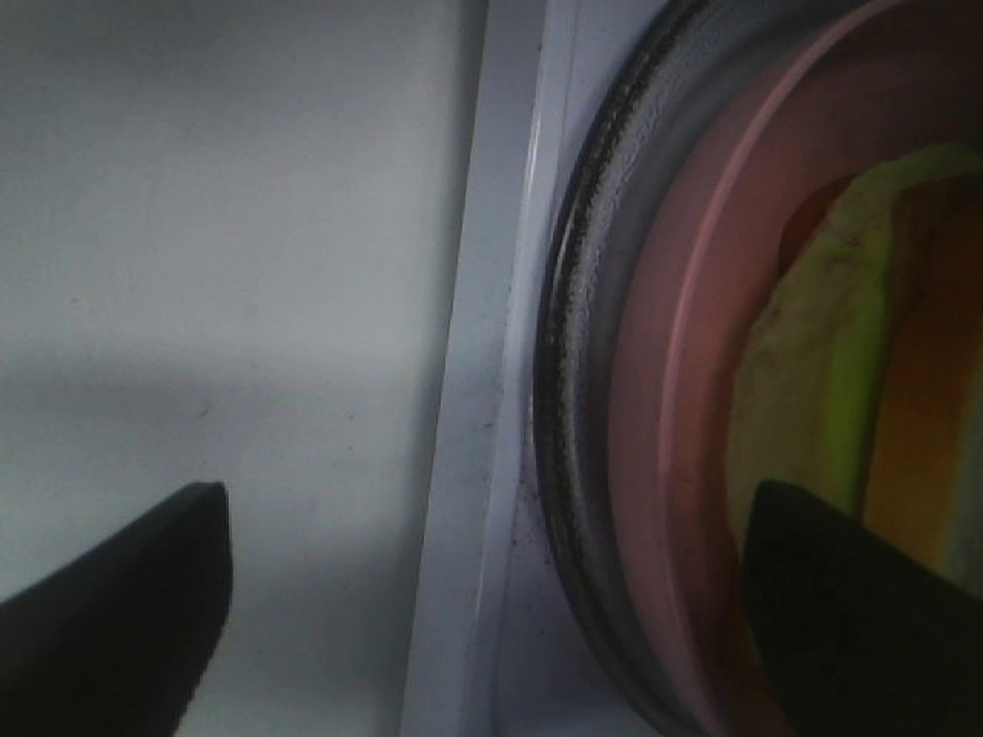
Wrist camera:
How much should the hand move in the plane perpendicular to the gripper's axis to point right at the pink plate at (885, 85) (inches)? Return JSON. Count right and up as positive. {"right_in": 4.0, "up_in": 2.5}
How far away does the pink plate sit from the point where this was shot (inches)? Return JSON. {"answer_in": 7.7}
